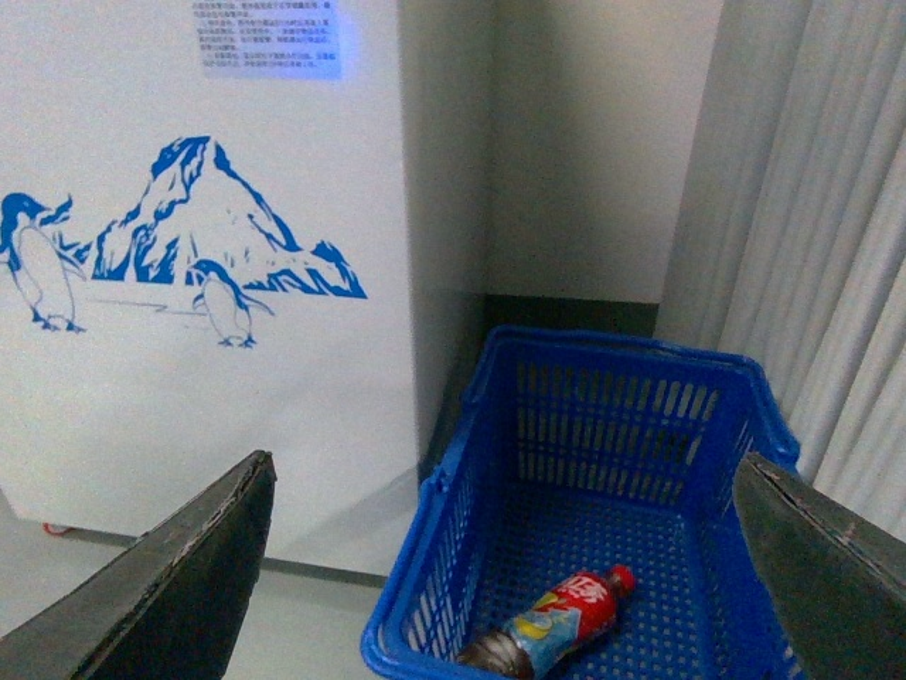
Should the jaws be shifted right to match up with the fridge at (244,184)?
Nope
Along the viewing direction, how far away is the fridge? Reply in plain English.
The fridge sits about 41.2 cm away.
